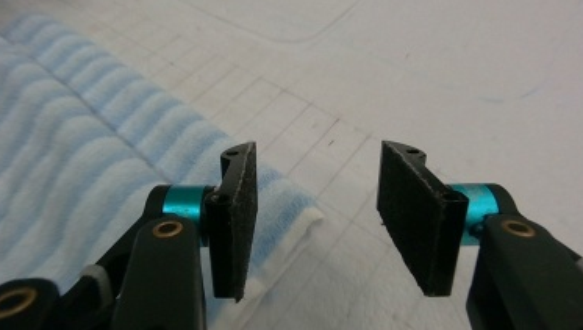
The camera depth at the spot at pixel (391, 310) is 0.135 metres.
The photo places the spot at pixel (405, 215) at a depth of 0.087 metres.
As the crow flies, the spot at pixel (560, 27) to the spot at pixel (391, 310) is 0.228 metres.
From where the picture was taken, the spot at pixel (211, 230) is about 0.070 metres away.
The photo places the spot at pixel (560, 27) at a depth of 0.231 metres.
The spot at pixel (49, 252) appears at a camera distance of 0.119 metres.
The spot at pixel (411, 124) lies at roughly 0.187 metres from the camera.
